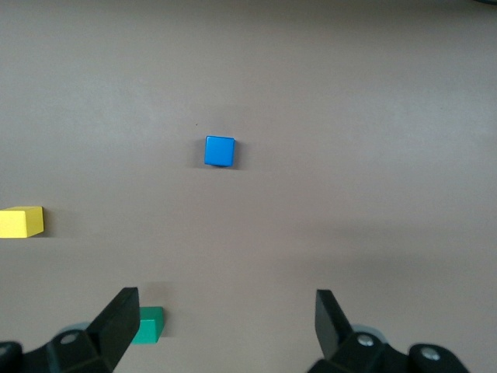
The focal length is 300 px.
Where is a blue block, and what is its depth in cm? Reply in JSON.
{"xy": [220, 148], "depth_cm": 52.6}
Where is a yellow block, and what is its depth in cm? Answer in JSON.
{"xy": [21, 221], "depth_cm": 51.0}
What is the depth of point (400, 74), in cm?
57.3
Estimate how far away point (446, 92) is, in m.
0.58
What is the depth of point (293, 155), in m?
0.58
